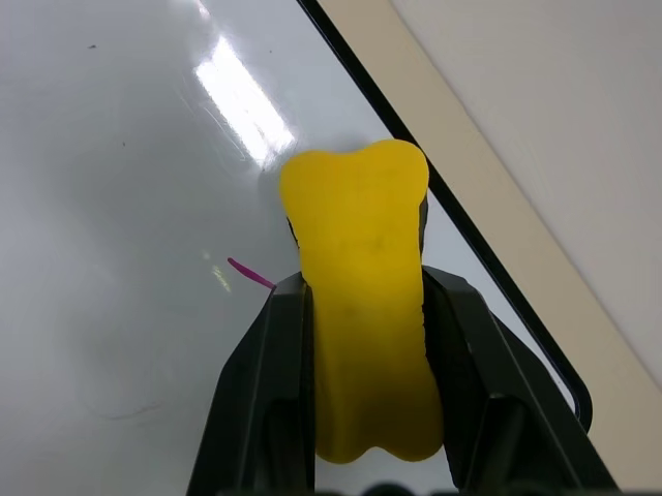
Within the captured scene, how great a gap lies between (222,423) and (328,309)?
3.1cm

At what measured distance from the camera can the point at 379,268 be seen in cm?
8.5

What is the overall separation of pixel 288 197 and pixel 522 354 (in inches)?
2.26

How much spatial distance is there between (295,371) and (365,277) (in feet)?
0.093

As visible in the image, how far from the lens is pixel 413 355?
0.080m

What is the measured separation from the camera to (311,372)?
0.072m

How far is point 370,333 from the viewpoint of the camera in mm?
82

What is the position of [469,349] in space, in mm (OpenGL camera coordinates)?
(23, -17, -66)

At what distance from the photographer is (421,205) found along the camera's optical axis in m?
0.093

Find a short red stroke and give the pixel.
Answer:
[251, 274]

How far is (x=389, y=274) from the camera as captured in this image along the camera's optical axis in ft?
0.279

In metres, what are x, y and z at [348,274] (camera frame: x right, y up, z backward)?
(0.005, -0.006, -0.085)

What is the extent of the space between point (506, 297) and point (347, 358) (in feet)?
0.223

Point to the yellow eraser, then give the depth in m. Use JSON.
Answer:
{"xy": [357, 206], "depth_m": 0.091}

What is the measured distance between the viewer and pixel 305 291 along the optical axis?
84 millimetres

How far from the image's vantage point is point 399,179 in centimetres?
9.3
